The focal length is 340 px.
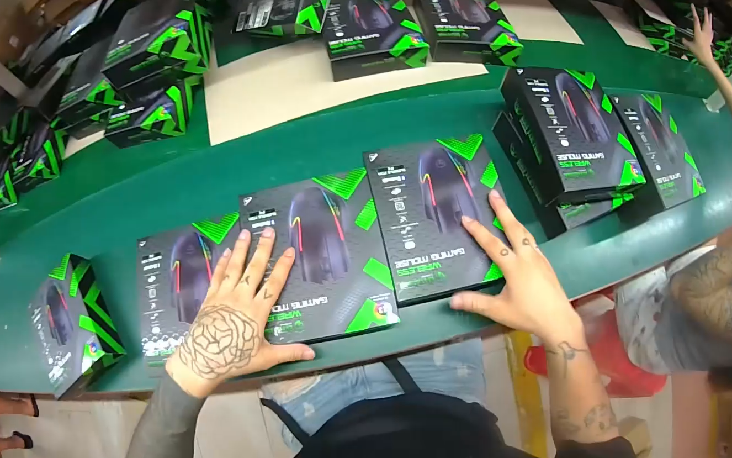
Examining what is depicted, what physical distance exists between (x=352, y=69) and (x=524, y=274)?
0.384m

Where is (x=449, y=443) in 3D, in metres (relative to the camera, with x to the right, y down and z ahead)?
(0.113, 0.271, 0.363)

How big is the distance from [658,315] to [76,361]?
109.3cm

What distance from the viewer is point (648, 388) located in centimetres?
58.5

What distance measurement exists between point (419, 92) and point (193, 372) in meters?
0.482

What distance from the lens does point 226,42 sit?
1.866ft

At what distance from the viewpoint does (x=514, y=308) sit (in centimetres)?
32.9

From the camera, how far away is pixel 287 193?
0.393 m

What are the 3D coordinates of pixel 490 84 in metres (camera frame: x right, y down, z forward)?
(0.210, -0.244, 0.504)

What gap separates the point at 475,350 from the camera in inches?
22.60

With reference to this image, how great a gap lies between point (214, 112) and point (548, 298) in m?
0.544

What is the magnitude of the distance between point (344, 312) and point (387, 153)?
0.637 feet

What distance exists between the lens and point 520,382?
1.008 metres

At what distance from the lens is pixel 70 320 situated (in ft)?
1.105

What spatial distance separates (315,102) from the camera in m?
0.493

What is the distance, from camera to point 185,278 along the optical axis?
0.357 m

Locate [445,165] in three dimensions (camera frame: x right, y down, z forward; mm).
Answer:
(96, -78, 400)

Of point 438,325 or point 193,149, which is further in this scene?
point 193,149

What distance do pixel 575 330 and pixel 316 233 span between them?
31.1 cm
